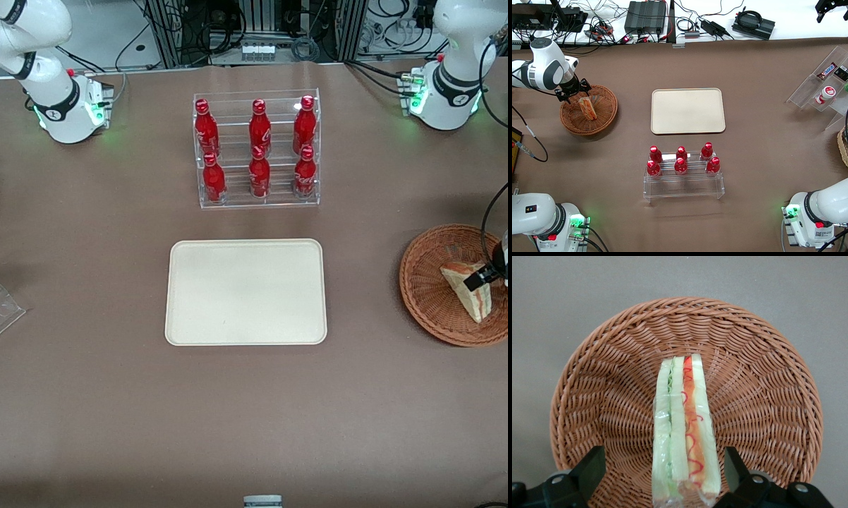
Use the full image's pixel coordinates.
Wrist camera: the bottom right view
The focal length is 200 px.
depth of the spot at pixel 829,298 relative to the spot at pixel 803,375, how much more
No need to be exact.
Close to 0.04 m.
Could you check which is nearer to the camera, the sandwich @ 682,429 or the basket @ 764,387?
The sandwich sits closer.
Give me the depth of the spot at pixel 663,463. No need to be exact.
Close to 0.15 m.
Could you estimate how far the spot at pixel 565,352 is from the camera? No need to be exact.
Somewhere near 0.26 m.
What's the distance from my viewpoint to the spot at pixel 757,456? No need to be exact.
Its depth is about 0.26 m.
